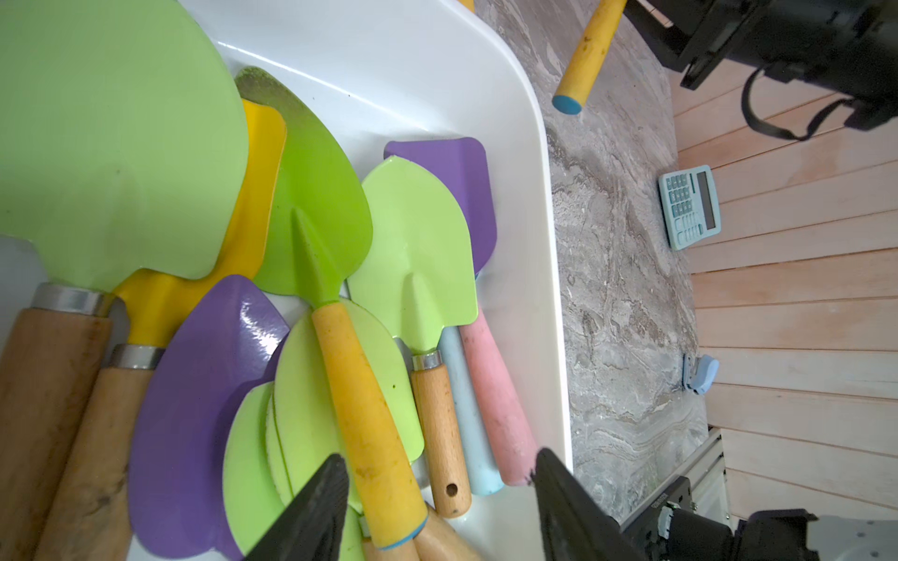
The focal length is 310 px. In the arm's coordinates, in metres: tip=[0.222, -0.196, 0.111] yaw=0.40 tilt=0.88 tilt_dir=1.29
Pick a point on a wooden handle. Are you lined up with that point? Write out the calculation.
Wooden handle: at (89, 527)
Where the gripper would land if lowered vertically: (368, 429)
Offset right in the picture ≈ -0.084 m
Offset up in the picture ≈ -0.018 m
Picture right, in the arm's axes = (cos(yaw), sin(yaw)) = (cos(0.40), sin(0.40)) = (0.921, 0.389)
Picture up, in the arm's axes = (-sin(yaw), cos(yaw)) = (-0.389, 0.921)
Move = offset right · picture right + offset up · picture up = -0.084 · (0.921, 0.389) + (-0.018) · (-0.389, 0.921) = (-0.070, -0.049) m
Target = tip + move = (0.222, -0.196) + (-0.070, -0.049) = (0.152, -0.245) m
Length of the move = √((-0.070)² + (-0.049)²) = 0.085 m
Lined up (within 0.02 m)? 0.085 ≥ 0.02, so no
